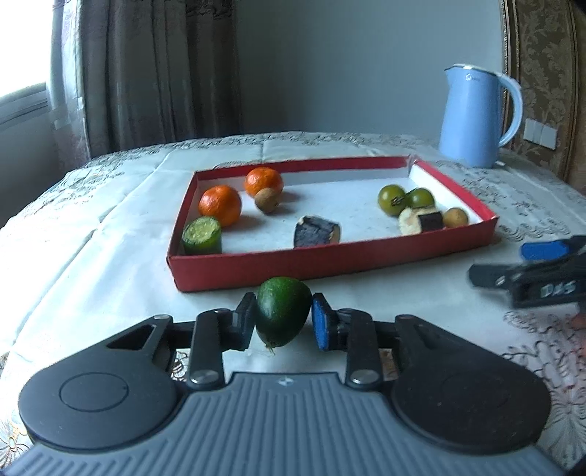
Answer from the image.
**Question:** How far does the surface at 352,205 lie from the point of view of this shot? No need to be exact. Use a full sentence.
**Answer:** The surface at 352,205 sits 31 cm from the camera.

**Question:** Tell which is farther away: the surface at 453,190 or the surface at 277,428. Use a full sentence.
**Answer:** Depth comparison of the surface at 453,190 and the surface at 277,428: the farther is the surface at 453,190.

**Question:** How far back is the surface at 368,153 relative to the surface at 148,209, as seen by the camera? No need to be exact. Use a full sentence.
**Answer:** The depth gap between the surface at 148,209 and the farther surface at 368,153 is 19 cm.

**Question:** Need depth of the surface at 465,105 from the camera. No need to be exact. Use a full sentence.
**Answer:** In camera coordinates, the surface at 465,105 has a depth of 46 cm.

